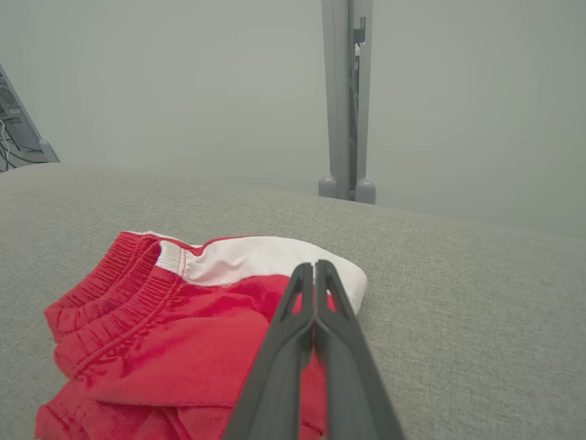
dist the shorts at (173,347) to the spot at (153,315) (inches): 1.2
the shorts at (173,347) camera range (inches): 5.6
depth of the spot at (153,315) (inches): 6.5
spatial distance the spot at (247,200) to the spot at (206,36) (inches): 15.5
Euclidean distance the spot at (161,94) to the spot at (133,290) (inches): 25.3
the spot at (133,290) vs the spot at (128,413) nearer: spot at (128,413)
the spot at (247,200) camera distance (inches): 14.0
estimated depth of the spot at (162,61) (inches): 26.2
